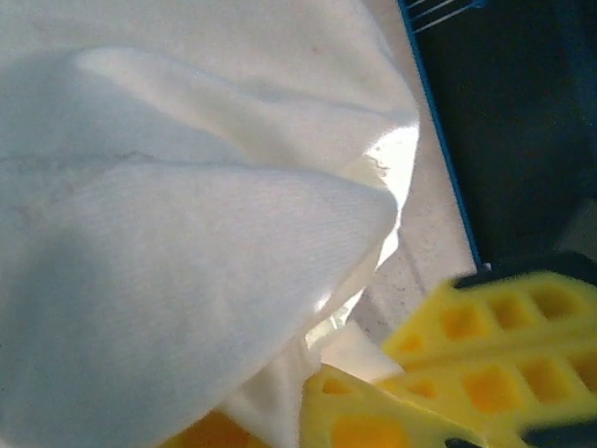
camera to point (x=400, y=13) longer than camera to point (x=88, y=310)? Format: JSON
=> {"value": true}
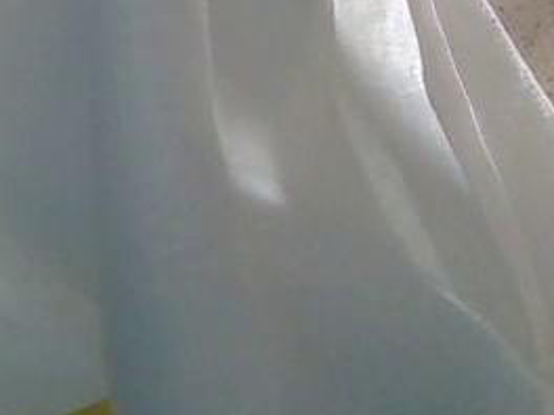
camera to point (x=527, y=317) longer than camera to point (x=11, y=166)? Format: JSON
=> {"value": true}
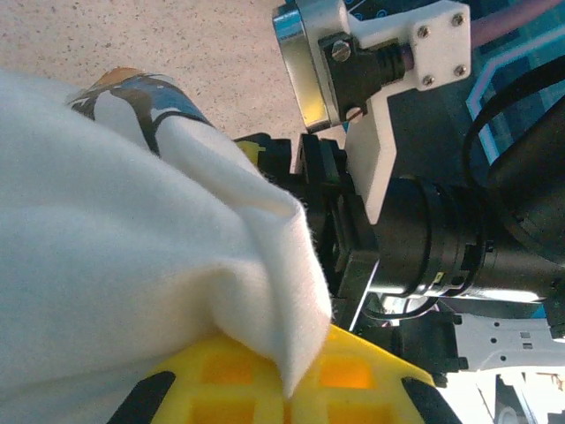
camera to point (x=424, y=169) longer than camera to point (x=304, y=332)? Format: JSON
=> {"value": true}
